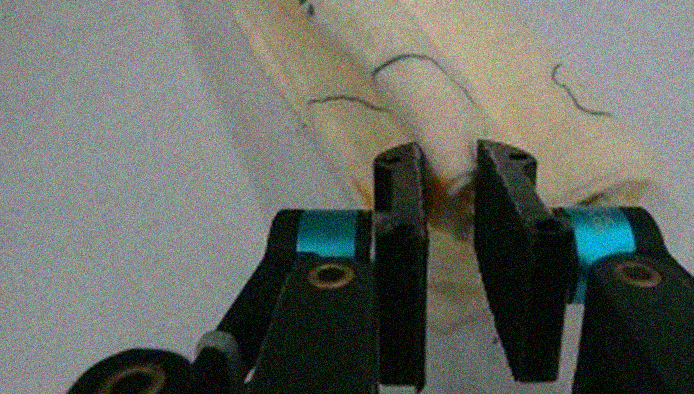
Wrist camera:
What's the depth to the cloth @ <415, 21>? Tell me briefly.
I'd say 0.152 m.
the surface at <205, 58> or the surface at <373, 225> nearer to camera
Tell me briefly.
The surface at <373, 225>, it seems.
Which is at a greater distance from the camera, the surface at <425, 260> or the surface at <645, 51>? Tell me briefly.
The surface at <645, 51> is further.
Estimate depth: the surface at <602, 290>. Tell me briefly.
Its depth is about 0.064 m.
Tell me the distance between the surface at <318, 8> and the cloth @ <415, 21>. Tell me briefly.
0.032 m or so.
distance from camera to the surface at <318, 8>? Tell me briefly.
Estimated at 0.165 m.
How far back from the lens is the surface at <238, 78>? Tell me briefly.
Approximately 0.200 m.
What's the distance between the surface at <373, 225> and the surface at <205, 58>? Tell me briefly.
Around 0.152 m, point to point.
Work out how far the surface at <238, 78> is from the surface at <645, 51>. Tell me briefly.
My estimate is 0.137 m.
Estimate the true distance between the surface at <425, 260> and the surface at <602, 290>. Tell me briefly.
It's about 0.023 m.
